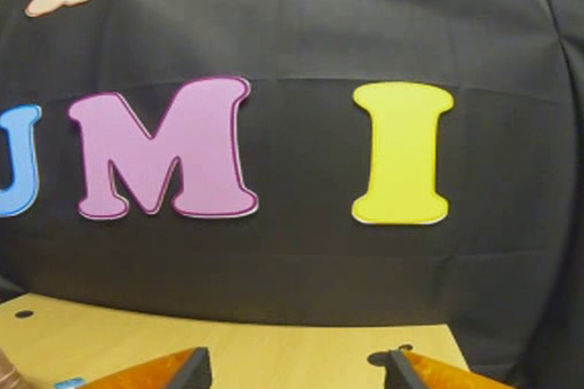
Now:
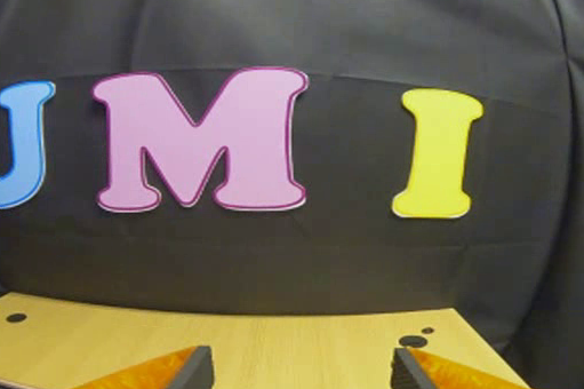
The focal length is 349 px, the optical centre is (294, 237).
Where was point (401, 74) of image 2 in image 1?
[356, 71]
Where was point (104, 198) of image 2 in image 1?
[83, 207]
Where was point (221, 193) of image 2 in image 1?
[178, 201]
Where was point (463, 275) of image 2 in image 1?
[452, 288]
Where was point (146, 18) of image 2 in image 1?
[108, 42]
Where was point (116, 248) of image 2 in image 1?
[100, 253]
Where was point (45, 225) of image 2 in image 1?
[42, 232]
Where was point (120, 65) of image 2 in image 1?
[89, 87]
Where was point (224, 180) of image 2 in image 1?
[180, 188]
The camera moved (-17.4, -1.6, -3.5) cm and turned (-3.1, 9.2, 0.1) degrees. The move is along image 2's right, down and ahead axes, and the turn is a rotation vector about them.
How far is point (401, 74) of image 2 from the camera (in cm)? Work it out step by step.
In image 1: (356, 71)
Lens distortion: too large to triangulate
Estimated depth ≈ 52.9 cm
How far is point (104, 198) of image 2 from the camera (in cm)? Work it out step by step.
In image 1: (83, 207)
Lens distortion: too large to triangulate
Estimated depth ≈ 57.7 cm
